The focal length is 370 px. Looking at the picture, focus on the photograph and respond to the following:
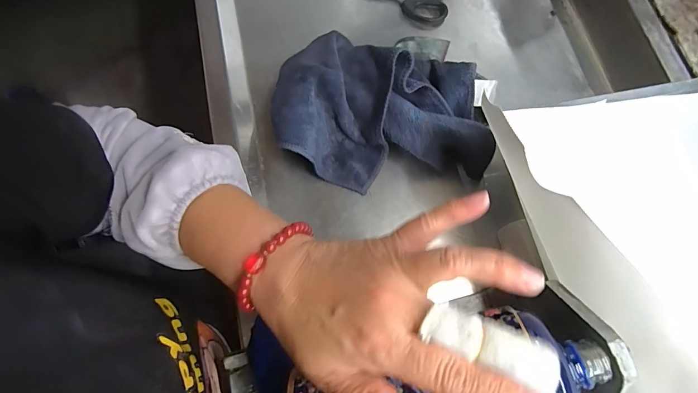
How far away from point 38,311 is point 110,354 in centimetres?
4.1

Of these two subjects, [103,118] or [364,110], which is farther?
[364,110]

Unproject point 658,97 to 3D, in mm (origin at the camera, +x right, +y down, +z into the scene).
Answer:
(288, -92, 347)

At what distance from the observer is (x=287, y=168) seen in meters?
0.382

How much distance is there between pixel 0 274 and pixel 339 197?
25.5 centimetres

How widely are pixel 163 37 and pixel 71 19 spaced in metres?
0.356

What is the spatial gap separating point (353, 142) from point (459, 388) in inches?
10.29

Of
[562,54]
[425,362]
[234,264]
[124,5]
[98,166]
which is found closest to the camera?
[425,362]

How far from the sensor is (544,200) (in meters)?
0.245

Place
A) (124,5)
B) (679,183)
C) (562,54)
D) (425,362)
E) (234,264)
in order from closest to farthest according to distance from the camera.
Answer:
(425,362) < (234,264) < (679,183) < (562,54) < (124,5)

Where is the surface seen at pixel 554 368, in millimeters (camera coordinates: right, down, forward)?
(103, 87, 188)

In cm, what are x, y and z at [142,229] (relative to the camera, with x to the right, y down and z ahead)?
(-14.0, 2.2, 25.2)

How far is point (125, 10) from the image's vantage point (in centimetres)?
124.6

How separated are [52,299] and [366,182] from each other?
0.849 ft

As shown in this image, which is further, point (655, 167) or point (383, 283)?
point (655, 167)

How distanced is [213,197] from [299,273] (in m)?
0.089

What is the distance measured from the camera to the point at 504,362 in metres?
0.185

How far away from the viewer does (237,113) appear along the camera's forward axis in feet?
1.798

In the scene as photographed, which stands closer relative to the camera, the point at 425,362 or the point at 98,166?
the point at 425,362

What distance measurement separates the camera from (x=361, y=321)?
189mm

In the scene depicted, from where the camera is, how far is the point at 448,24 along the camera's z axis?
17.78 inches

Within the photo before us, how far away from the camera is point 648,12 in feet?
1.350

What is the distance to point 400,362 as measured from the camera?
183mm
